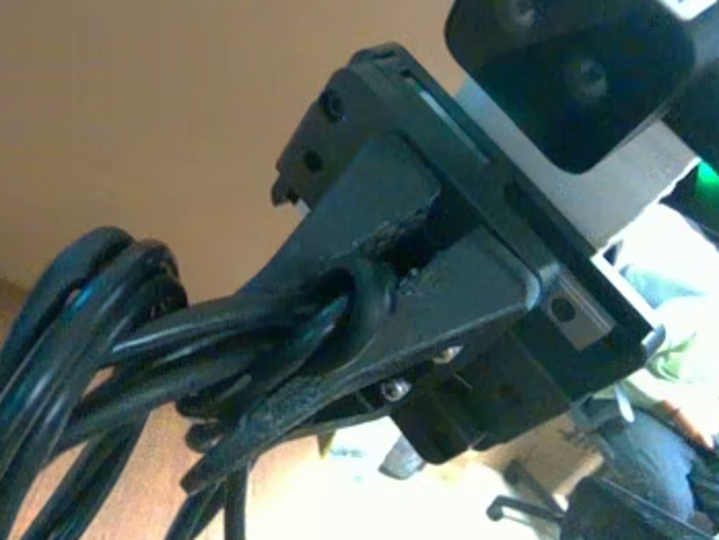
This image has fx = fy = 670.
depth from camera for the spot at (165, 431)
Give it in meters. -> The spot at (165, 431) appears at a camera distance of 0.722 m.
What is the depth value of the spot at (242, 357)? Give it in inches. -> From where the picture was taken, the spot at (242, 357) is about 4.7 in away.
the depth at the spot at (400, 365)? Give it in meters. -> Relative to the camera, the spot at (400, 365) sits at a depth of 0.142 m.
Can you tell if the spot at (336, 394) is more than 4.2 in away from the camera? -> Yes
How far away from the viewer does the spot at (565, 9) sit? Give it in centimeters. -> The camera is separated from the spot at (565, 9) by 12.1 cm.
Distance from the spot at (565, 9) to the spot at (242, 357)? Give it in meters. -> Measured in 3D, the distance from the spot at (242, 357) to the spot at (565, 9) is 0.083 m.
